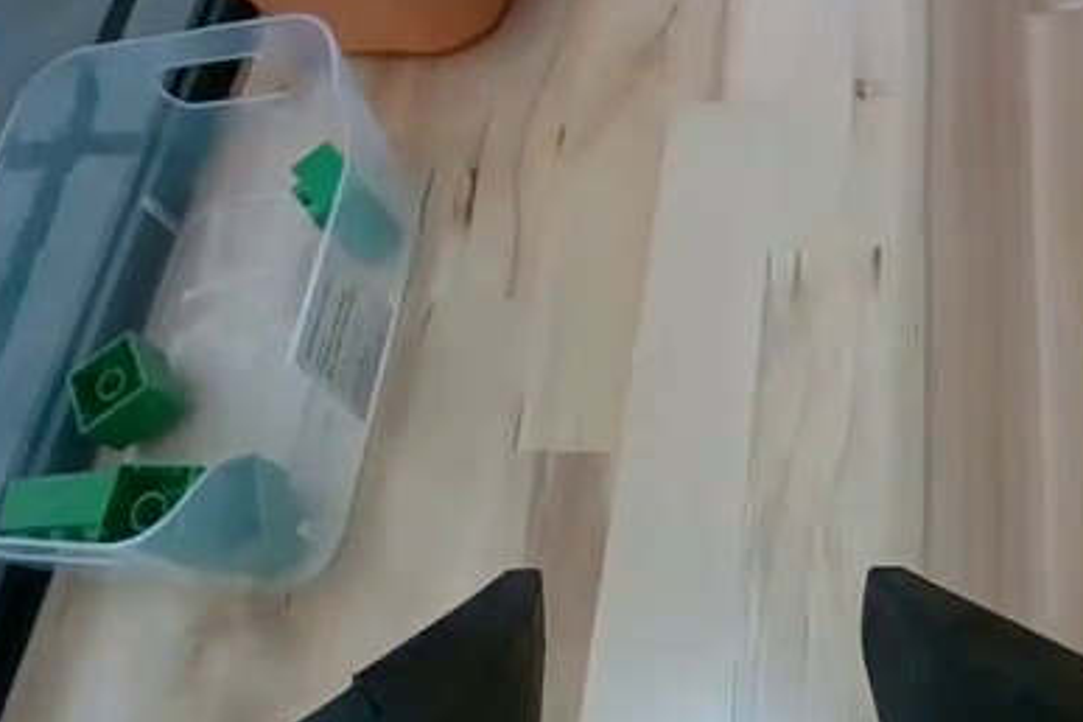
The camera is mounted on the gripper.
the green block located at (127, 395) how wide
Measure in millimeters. 40 millimeters
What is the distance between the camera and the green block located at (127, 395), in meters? 0.351 meters
